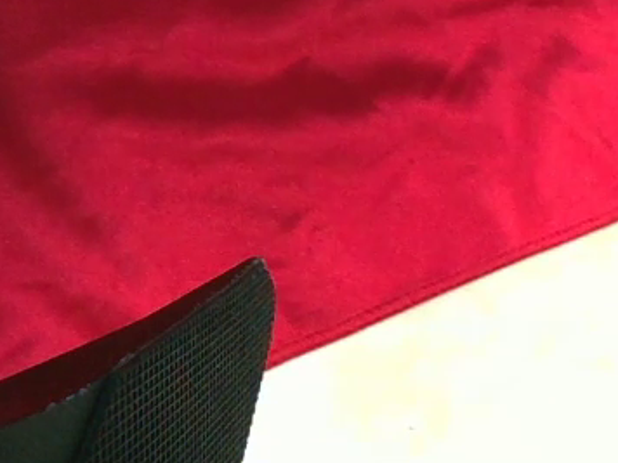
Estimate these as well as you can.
> The spot at column 604, row 104 is how far from the camera, in inches? A rough figure will do. Number only.
11
> What's the depth to the spot at column 290, row 71, in inches? A rough figure will do. Number only.
9
> Calculate the distance from the spot at column 391, row 361 to the spot at column 540, row 368. [inches] A rough figure will do. Number only.
3
> The spot at column 604, row 104 is how far from the spot at column 290, row 71, in inches? A rough figure will do. Number only.
5
> the spot at column 341, row 399 or the spot at column 174, row 333 nearer to camera
spot at column 174, row 333
> How far from the camera would you say the spot at column 391, row 361 is, in inches? A rough figure will do. Number only.
11
> Which is closest to the camera between the spot at column 540, row 368 and the spot at column 375, row 158?
spot at column 375, row 158
> I need the actual distance from the spot at column 174, row 333 to the spot at column 375, row 158, not the on-screen one. [inches] A rough figure will do. Number only.
6
